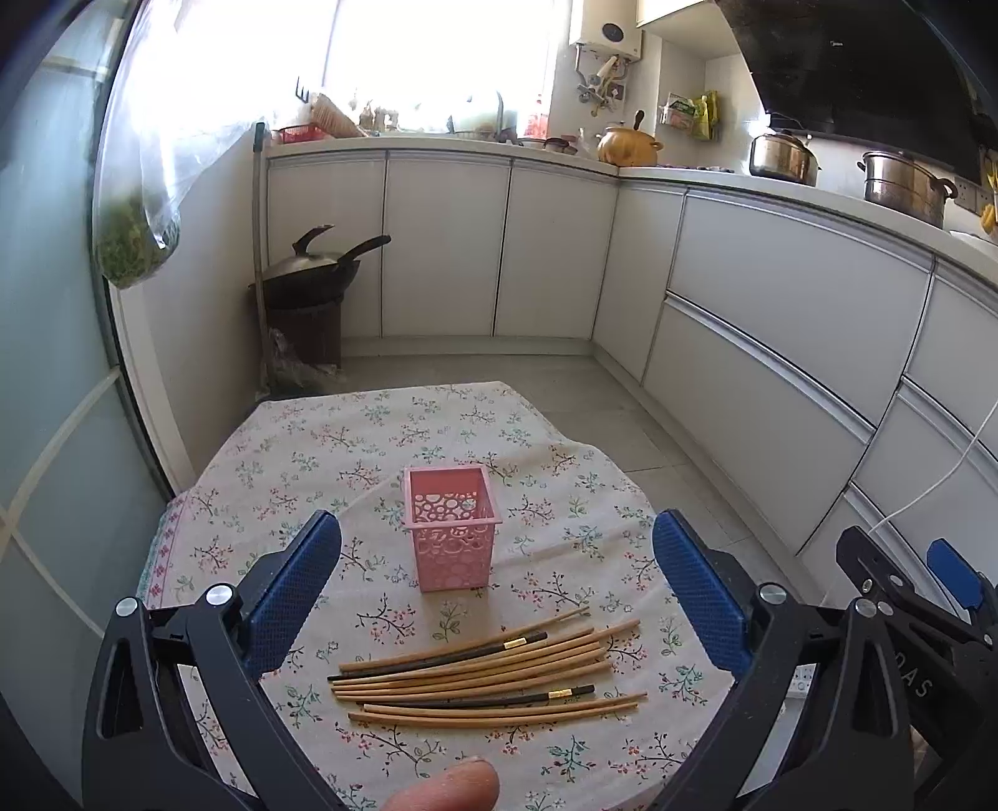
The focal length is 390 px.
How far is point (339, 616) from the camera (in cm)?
29.5
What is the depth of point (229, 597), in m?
0.06
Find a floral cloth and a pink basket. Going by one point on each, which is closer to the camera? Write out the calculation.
Floral cloth: at (573, 533), depth ≈ 41.1 cm
Pink basket: at (459, 522), depth ≈ 29.0 cm
Depths: 29.0 < 41.1
Closer to the camera: pink basket
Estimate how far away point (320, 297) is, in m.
0.92
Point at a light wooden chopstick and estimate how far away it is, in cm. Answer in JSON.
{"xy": [632, 705], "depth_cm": 23.9}
